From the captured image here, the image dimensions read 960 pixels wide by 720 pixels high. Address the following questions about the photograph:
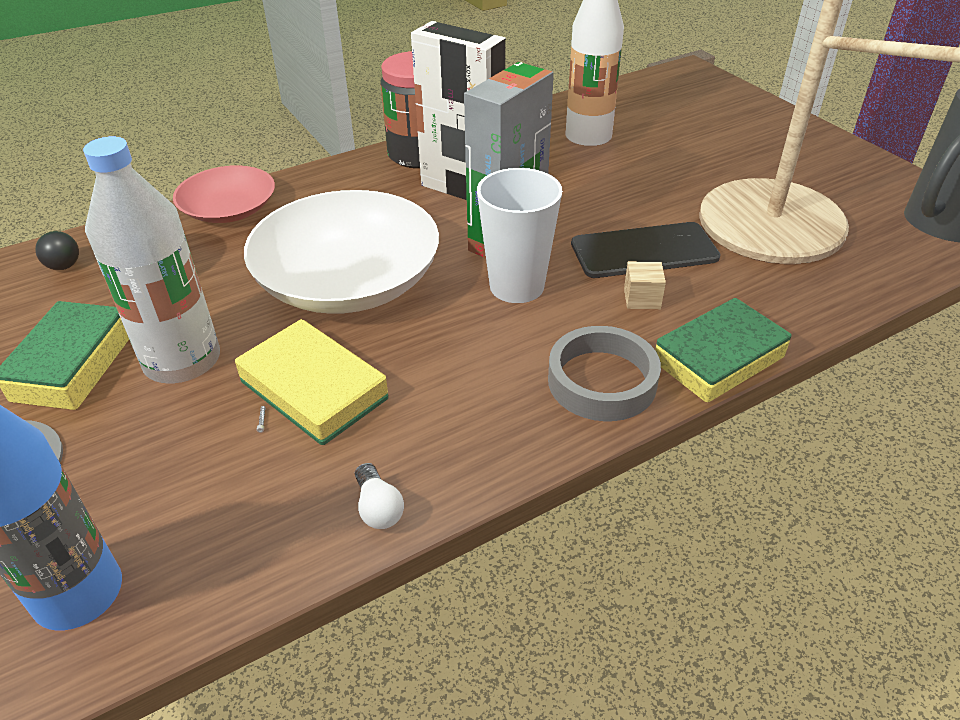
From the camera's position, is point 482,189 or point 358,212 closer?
point 482,189

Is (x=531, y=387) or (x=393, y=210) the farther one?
(x=393, y=210)

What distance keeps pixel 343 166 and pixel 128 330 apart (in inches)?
15.57

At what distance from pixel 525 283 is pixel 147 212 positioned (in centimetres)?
33.6

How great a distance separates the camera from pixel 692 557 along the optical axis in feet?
4.84

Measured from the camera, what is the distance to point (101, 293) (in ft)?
2.62

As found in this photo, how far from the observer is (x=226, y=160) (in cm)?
259.0

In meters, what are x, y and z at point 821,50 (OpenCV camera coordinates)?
(0.316, -0.286, 0.737)

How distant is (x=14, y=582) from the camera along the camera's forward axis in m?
0.49

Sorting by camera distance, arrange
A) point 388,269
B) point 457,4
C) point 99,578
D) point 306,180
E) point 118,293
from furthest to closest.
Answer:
1. point 457,4
2. point 306,180
3. point 388,269
4. point 118,293
5. point 99,578

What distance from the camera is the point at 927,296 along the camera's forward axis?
2.556 ft

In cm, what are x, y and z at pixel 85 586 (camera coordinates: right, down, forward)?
(-25.5, 14.7, 51.6)

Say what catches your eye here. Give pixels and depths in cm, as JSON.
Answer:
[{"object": "ball", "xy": [57, 250], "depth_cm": 80.1}, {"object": "sponge", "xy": [63, 355], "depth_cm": 68.0}]

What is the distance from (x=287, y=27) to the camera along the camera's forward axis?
2.52 meters

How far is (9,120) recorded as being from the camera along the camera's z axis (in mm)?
2818

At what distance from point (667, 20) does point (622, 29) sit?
2.82 m

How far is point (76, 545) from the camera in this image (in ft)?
1.63

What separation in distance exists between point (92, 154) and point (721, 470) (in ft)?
4.45
